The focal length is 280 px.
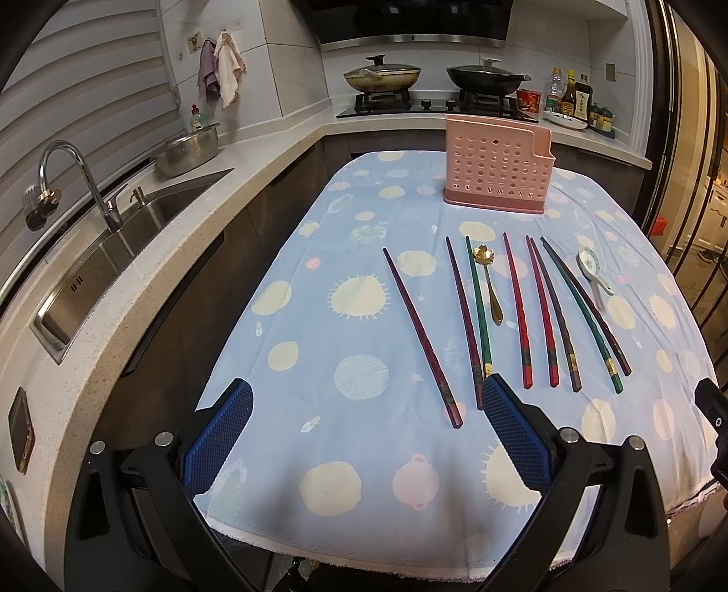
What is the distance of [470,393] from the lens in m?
0.22

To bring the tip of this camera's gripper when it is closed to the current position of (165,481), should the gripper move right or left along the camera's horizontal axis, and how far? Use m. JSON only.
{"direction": "left", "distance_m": 0.051}

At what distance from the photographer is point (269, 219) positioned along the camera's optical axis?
0.61 meters

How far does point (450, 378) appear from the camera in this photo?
229mm

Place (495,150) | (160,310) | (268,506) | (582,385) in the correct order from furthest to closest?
(495,150) → (160,310) → (582,385) → (268,506)

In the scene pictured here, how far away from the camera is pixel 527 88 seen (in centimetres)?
94.6

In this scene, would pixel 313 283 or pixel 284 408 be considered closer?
pixel 284 408

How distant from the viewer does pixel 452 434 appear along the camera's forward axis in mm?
193

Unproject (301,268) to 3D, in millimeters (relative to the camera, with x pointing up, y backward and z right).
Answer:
(35, -356, -82)

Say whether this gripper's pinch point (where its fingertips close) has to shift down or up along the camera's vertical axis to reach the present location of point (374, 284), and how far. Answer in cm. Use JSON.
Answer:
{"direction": "up", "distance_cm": 4.7}

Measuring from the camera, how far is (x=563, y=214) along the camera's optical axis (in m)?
0.40

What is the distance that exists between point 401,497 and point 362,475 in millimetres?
34

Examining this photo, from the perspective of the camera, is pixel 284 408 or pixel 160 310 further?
pixel 160 310

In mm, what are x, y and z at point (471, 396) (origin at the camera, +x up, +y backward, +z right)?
(-86, -214, 90)

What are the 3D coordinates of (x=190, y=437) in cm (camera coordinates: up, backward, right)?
(-4.4, -6.7, -5.4)

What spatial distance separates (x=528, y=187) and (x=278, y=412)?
46.8 centimetres

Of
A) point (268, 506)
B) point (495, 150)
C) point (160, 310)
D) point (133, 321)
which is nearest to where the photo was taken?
point (268, 506)

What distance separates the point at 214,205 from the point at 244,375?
0.33 meters

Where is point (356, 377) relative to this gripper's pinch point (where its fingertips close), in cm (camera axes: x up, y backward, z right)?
(-3.8, -11.1, -0.7)

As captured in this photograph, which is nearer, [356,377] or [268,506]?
[268,506]

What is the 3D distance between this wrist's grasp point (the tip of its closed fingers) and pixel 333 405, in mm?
113

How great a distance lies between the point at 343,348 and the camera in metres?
0.26

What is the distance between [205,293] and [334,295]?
0.851ft

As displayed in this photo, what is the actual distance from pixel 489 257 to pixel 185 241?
0.42 m

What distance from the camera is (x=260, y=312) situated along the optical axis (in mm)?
311

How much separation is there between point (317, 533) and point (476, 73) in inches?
48.96

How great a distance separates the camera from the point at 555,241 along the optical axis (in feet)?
1.13
